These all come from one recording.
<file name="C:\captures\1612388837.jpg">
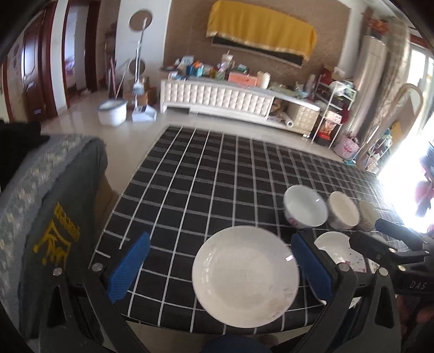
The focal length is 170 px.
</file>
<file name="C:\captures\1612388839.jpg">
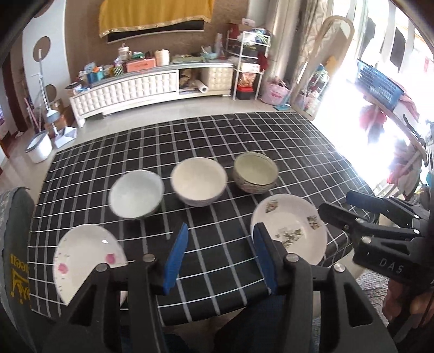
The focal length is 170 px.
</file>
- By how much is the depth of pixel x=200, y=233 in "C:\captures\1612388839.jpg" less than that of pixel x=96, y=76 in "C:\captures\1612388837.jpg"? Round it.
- 6 feet
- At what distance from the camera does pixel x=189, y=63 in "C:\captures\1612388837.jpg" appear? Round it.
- 4 feet
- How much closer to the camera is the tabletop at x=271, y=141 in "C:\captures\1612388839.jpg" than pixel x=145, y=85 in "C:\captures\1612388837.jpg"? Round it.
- 3 feet
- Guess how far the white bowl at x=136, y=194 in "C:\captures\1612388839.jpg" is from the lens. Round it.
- 1 foot
